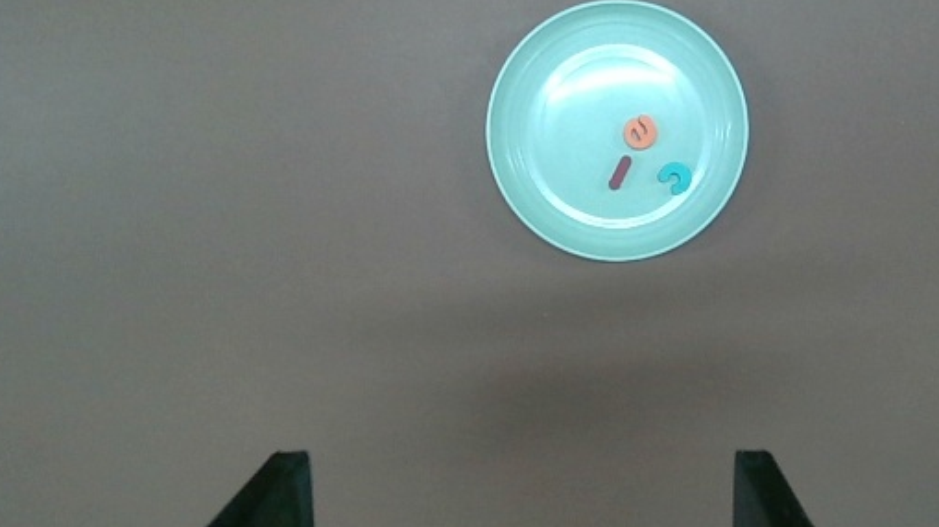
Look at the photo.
> sideways move needed to align with the green plate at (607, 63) in millimetres?
39 millimeters right
> What is the vertical displacement of the green plate from the gripper axis in the gripper's frame in millimetres?
130 millimeters up
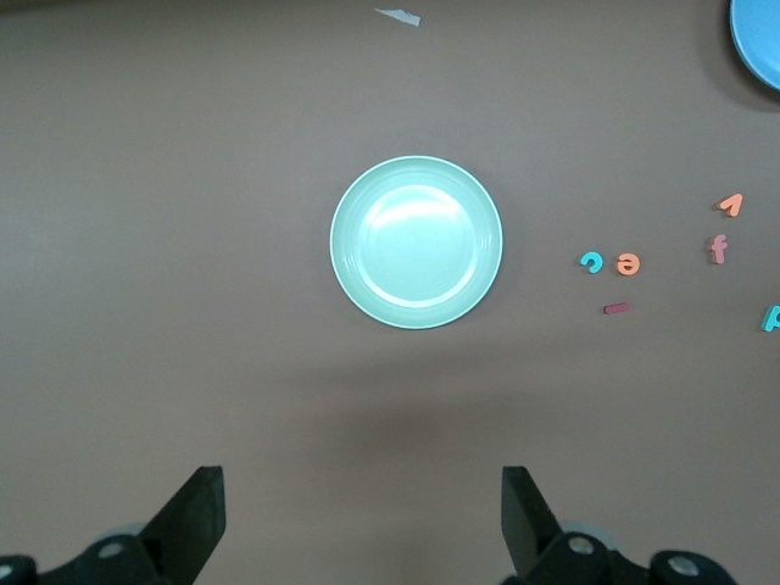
> sideways move needed to align with the green plate at (416, 230) in millimetres?
36 millimeters right
> What is the vertical displacement of the green plate at (416, 230) from the gripper axis in the gripper's frame in millimetres?
106 millimeters up
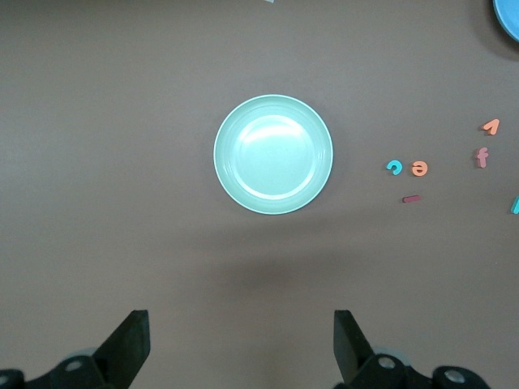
> sideways move needed to align with the green plate at (272, 143) in millimetres?
28 millimeters right
> What is the vertical displacement of the green plate at (272, 143) from the gripper axis in the gripper's frame in millimetres?
121 millimeters up
